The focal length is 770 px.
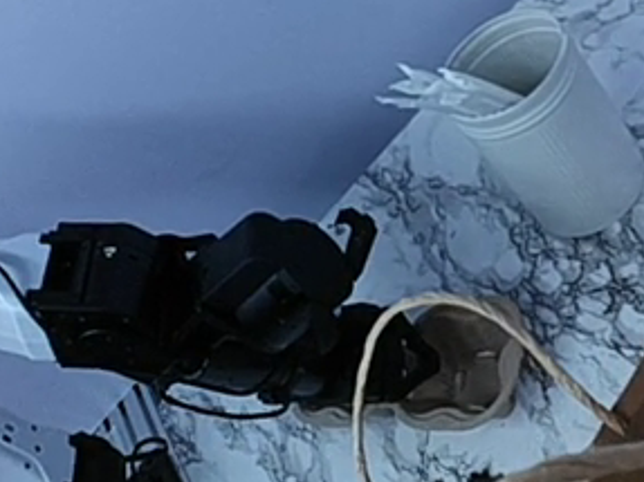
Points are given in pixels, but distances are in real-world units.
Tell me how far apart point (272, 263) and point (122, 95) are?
15.29 inches

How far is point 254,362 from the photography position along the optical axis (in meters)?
0.46

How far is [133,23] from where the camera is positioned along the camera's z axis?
0.71 m

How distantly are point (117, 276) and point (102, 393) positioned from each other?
0.52 metres

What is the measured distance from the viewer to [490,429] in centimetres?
55.2

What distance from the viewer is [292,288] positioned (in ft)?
1.39

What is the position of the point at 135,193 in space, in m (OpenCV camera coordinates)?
(-0.190, -0.044, 0.778)

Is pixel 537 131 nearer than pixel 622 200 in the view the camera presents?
Yes

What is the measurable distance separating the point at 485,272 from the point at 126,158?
14.55 inches

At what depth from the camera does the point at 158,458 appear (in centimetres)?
77.8

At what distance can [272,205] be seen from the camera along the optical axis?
2.790 feet

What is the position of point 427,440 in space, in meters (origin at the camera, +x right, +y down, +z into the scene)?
(0.078, 0.155, 0.584)

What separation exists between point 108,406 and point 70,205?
10.72 inches

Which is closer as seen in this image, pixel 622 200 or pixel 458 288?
pixel 622 200

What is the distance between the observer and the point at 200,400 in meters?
0.80

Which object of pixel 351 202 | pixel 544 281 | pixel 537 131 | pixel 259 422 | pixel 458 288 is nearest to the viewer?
pixel 537 131

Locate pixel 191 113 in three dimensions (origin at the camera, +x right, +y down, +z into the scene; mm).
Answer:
(-133, -126, 772)

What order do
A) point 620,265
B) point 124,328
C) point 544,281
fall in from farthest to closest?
1. point 544,281
2. point 620,265
3. point 124,328

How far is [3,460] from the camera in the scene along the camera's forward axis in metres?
0.57

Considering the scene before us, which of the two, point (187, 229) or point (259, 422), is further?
point (187, 229)

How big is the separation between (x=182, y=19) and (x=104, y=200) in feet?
0.65

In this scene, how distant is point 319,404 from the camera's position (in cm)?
52.9

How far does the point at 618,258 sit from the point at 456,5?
41.7 centimetres
